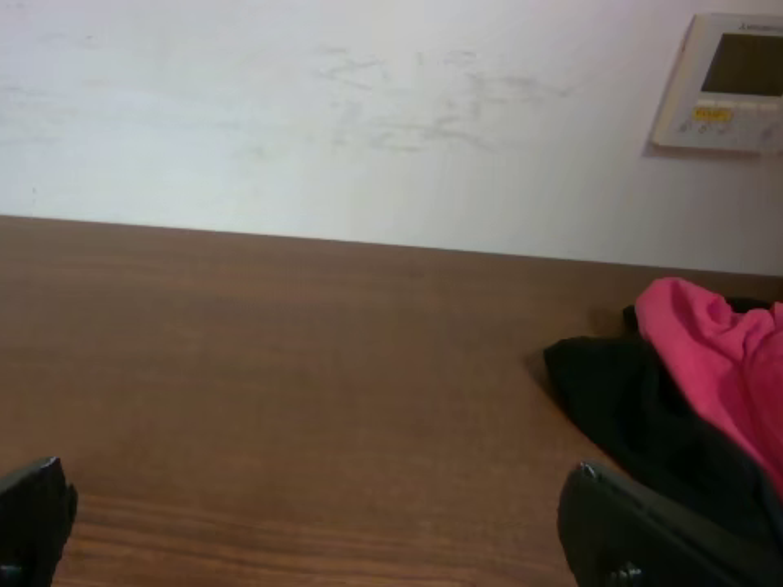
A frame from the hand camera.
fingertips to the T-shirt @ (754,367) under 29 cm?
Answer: no
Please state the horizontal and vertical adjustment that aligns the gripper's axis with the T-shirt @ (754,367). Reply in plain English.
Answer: To center the T-shirt @ (754,367) on the tool axis, the gripper moves 30.1 cm right and 12.6 cm down.
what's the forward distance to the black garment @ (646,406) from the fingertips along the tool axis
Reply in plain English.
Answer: Projected onto the approach axis, the distance from the fingertips to the black garment @ (646,406) comes to 21.6 cm.
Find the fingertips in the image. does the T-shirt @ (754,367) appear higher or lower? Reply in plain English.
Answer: The T-shirt @ (754,367) is higher in the image.
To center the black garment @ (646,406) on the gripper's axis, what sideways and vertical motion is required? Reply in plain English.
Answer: In gripper coordinates, pointing the fingers straight at the black garment @ (646,406) calls for a shift of 21.9 cm right and 14.4 cm down.
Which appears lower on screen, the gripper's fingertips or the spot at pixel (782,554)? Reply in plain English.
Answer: In the camera image, the spot at pixel (782,554) appears lower than the gripper's fingertips.
